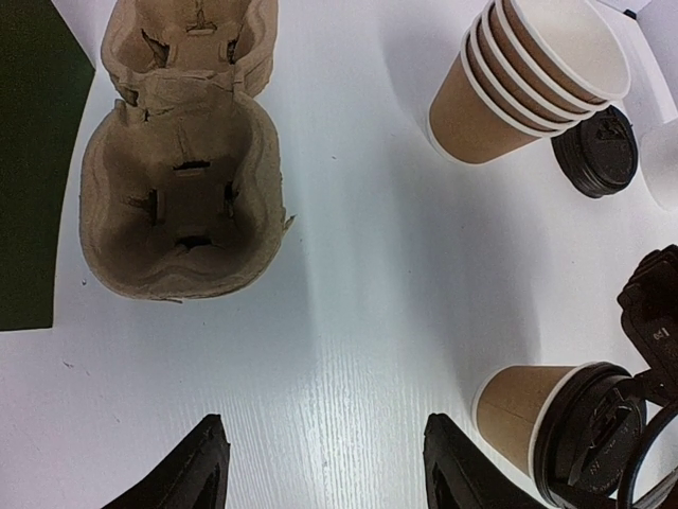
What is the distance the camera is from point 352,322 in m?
0.237

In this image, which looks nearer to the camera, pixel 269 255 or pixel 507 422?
pixel 269 255

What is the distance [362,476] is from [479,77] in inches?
10.57

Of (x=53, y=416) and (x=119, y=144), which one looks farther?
(x=53, y=416)

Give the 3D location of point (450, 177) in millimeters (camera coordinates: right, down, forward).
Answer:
(94, -55, 265)

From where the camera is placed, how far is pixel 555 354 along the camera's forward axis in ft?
0.843

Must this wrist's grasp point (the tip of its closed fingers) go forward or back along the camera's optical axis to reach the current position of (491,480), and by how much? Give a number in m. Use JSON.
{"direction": "back", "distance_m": 0.035}

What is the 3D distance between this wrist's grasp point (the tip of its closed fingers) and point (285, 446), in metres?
0.152

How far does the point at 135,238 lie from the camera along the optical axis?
0.178 m

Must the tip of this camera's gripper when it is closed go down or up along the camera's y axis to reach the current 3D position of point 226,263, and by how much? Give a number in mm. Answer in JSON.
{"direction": "up", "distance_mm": 46}

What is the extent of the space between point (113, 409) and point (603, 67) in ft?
1.237

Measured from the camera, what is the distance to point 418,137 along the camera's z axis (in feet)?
0.876

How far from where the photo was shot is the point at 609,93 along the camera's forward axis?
0.426ft

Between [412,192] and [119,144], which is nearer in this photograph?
[119,144]

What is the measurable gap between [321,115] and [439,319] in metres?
0.173

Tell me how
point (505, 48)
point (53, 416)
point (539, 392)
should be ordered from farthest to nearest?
point (53, 416) > point (539, 392) > point (505, 48)

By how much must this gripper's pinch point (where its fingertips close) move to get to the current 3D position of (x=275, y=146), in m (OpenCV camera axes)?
(-0.025, -0.101, 0.073)

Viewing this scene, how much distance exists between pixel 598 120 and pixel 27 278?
47.0 centimetres

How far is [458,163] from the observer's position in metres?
0.268

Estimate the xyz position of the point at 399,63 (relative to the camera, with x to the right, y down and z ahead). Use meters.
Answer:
(0.061, -0.158, 0.277)

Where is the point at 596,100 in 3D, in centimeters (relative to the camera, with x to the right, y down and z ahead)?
(13.7, -7.6, 13.9)

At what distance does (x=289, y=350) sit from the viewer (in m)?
0.229

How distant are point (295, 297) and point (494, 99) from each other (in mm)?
173

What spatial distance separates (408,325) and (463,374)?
6.0 centimetres

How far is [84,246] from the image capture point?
0.492 ft

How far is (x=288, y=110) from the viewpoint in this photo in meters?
0.255

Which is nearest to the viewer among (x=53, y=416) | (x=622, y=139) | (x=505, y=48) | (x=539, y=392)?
(x=505, y=48)
